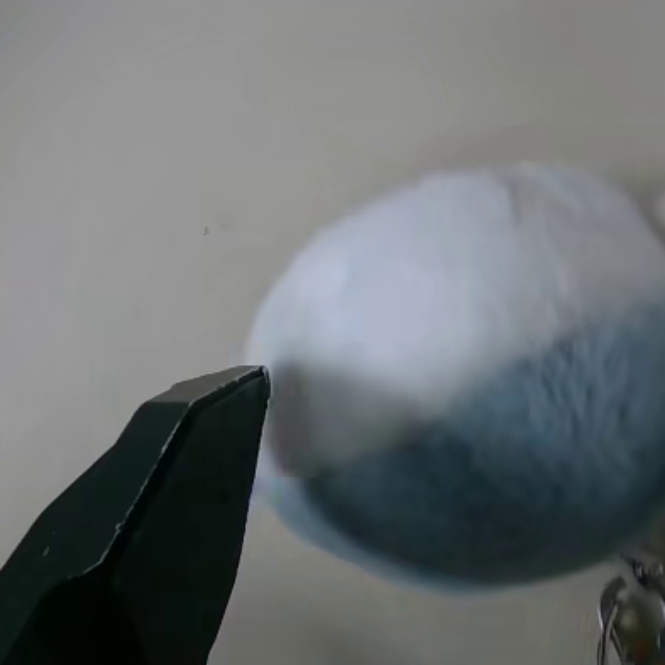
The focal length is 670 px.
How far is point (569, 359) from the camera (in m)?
0.085
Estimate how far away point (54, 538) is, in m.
0.061
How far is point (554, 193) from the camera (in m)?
0.098
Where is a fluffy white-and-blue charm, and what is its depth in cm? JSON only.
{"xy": [483, 349], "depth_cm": 8.5}
